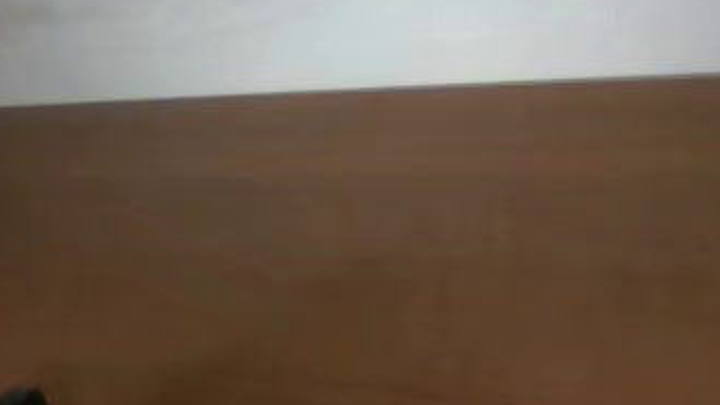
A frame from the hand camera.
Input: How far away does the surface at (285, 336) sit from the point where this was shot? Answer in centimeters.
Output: About 53.7 centimeters.
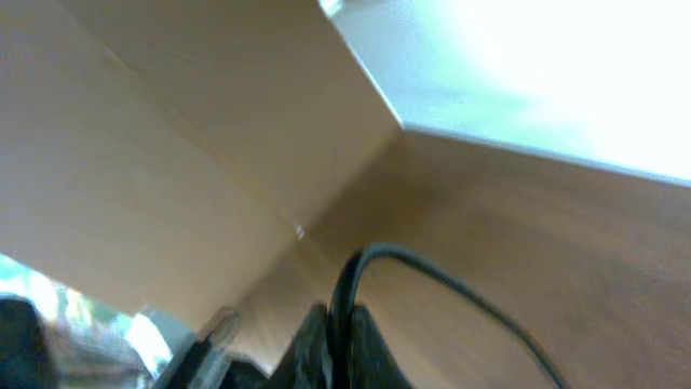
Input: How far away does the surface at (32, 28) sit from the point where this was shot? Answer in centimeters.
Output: About 58.1 centimeters.
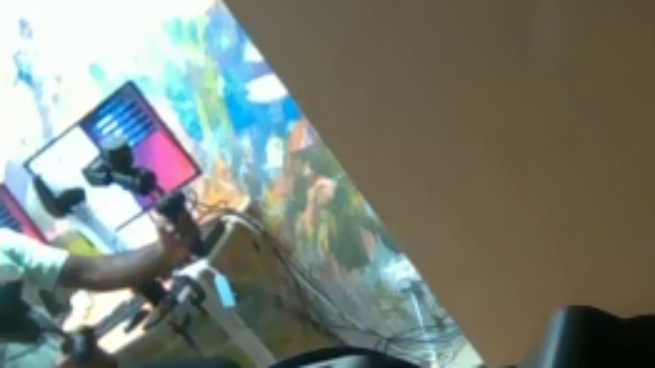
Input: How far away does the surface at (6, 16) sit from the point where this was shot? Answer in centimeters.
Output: About 250.0 centimeters.
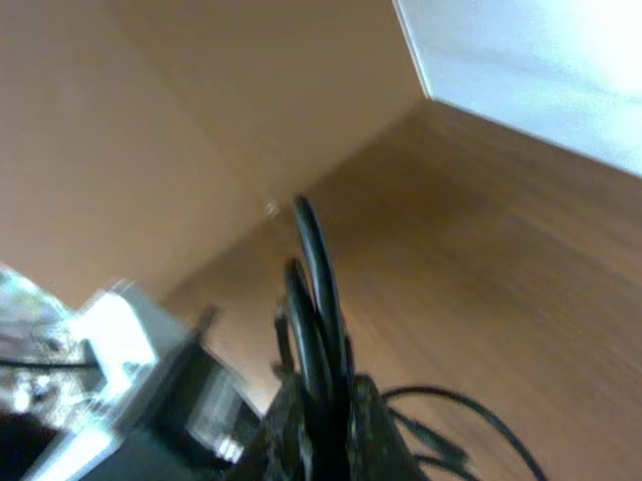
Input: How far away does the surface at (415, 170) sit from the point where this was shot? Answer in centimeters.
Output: About 79.7 centimeters.
